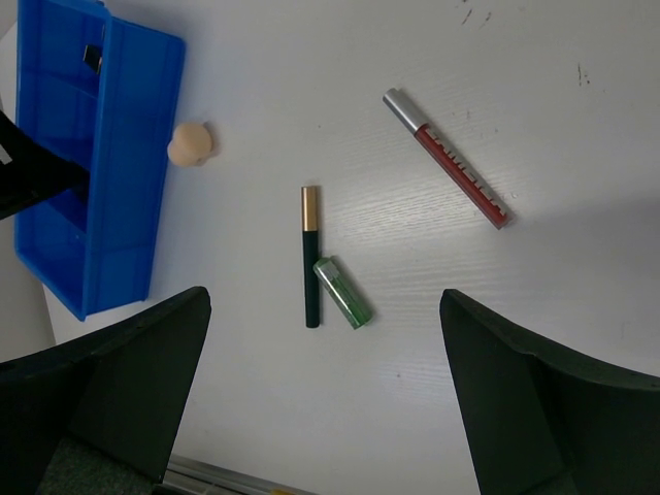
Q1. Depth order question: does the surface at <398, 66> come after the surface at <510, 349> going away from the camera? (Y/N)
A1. Y

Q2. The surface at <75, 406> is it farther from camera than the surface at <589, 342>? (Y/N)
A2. N

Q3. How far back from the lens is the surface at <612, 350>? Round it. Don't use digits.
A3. Ten inches

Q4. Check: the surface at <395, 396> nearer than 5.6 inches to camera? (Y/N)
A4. N

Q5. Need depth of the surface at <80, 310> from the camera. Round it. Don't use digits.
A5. Nineteen inches

